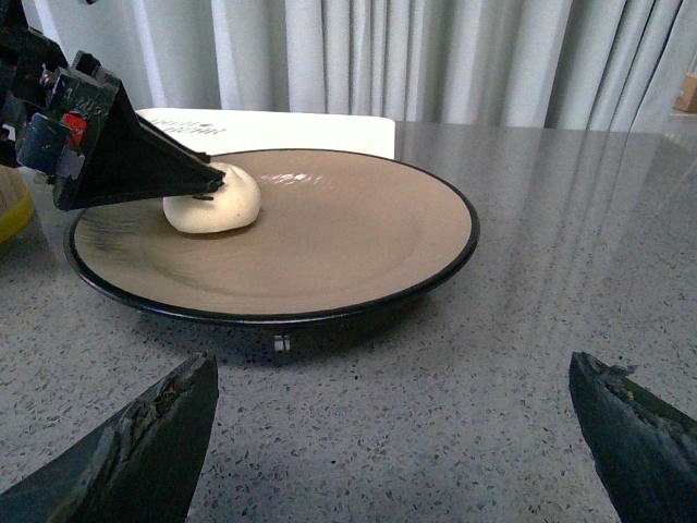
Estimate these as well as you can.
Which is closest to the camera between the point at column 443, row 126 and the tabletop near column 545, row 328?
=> tabletop near column 545, row 328
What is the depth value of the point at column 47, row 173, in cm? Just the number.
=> 18.6
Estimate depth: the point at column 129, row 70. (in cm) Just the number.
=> 71.9
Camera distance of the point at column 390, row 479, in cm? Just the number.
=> 15.8
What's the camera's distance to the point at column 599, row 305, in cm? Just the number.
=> 25.7
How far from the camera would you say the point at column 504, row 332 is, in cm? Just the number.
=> 23.2
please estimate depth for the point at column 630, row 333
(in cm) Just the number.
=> 23.4
